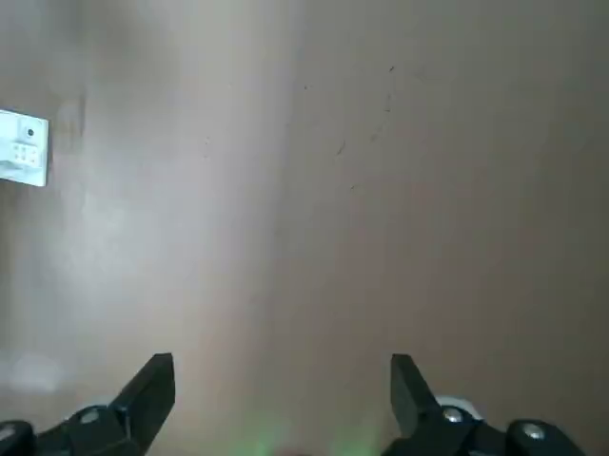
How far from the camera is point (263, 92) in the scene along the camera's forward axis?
1.701 feet

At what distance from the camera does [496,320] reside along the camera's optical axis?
0.596 meters

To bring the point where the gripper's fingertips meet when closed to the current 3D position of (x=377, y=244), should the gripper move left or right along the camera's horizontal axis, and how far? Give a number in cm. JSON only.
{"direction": "right", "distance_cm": 11.9}

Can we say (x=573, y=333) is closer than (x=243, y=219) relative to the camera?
No

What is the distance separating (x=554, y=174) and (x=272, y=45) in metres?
0.448

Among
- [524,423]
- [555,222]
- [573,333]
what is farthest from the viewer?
[573,333]

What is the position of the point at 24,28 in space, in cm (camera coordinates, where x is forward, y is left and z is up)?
(50.4, 38.6, 27.7)

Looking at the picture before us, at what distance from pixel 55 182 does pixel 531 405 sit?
861 millimetres

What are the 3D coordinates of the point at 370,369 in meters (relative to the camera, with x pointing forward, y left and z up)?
(0.621, -0.110, -0.236)

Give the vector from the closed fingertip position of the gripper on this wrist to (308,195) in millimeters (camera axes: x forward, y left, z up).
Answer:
(397, -13, 106)

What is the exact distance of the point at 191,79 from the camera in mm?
516

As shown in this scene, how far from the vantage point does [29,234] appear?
57.5 centimetres

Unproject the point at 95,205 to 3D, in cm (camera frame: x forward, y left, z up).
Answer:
(56.2, 32.2, 3.7)

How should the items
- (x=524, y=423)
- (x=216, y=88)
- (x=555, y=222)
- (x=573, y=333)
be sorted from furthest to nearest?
(x=573, y=333) > (x=555, y=222) > (x=216, y=88) > (x=524, y=423)

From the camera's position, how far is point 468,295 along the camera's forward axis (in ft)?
1.925

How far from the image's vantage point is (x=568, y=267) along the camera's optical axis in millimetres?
573

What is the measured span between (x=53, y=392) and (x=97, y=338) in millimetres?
142

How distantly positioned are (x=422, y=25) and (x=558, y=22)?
0.590 feet

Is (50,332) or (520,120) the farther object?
(50,332)

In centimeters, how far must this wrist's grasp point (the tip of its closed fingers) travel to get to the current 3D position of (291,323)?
45.9

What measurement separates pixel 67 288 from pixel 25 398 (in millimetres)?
236

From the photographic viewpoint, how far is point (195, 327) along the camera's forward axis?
60.9cm

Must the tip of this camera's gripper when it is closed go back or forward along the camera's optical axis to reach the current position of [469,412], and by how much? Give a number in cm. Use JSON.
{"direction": "back", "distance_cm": 5.8}

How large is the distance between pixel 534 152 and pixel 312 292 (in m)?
0.390

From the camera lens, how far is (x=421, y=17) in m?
0.492

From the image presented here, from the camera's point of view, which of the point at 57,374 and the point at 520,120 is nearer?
the point at 520,120

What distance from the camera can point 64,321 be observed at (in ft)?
2.002
